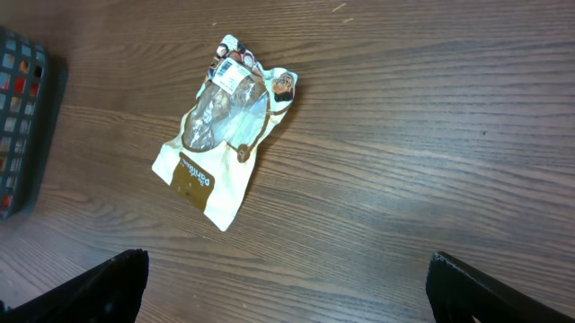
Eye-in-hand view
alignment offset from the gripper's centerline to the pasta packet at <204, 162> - left 111 mm; down 96 mm
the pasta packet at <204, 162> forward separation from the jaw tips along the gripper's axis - 286 mm
